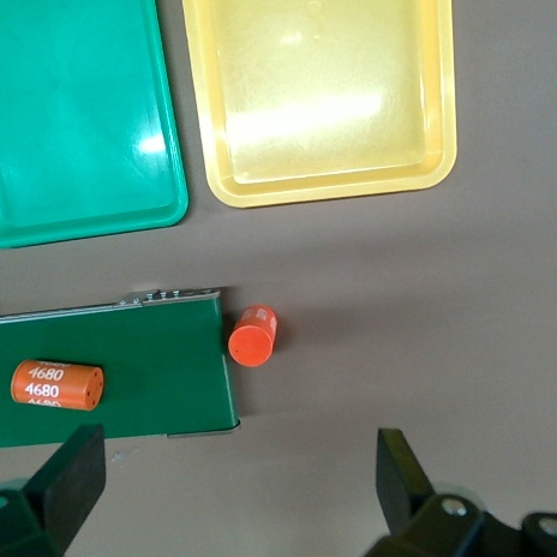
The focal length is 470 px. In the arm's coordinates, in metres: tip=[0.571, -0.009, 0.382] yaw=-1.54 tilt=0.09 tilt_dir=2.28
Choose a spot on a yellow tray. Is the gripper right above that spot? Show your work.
Yellow tray: at (324, 77)
Spot straight below the gripper: (285, 265)
Offset right in the image ≈ 0.045 m
Offset up in the image ≈ 0.207 m
Image right, in the arm's axes = (cos(yaw), sin(yaw)) = (cos(-1.54), sin(-1.54)) = (0.031, -1.000)
Image up, in the arm's axes = (-sin(yaw), cos(yaw)) = (1.000, 0.031)
Move = offset right * image right + offset up * image up = 0.045 * (0.031, -1.000) + 0.207 * (1.000, 0.031) = (0.208, -0.039) m
Target = tip + move = (0.571, -0.009) + (0.208, -0.039) = (0.779, -0.048) m
Distance to move = sqrt(0.208^2 + (-0.039)^2) = 0.212 m
Lined up (within 0.02 m)? 0.212 >= 0.02, so no
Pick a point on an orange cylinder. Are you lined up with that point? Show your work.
Orange cylinder: at (47, 383)
Spot straight below the gripper: (285, 265)
Offset right in the image ≈ -0.251 m
Offset up in the image ≈ -0.111 m
Image right, in the arm's axes = (cos(yaw), sin(yaw)) = (cos(-1.54), sin(-1.54)) = (0.031, -1.000)
Image up, in the arm's axes = (-sin(yaw), cos(yaw)) = (1.000, 0.031)
Move = offset right * image right + offset up * image up = -0.251 * (0.031, -1.000) + (-0.111) * (1.000, 0.031) = (-0.119, 0.248) m
Target = tip + move = (0.571, -0.009) + (-0.119, 0.248) = (0.452, 0.239) m
Distance to move = sqrt((-0.119)^2 + 0.248^2) = 0.275 m
Lined up (within 0.02 m)? 0.275 >= 0.02, so no
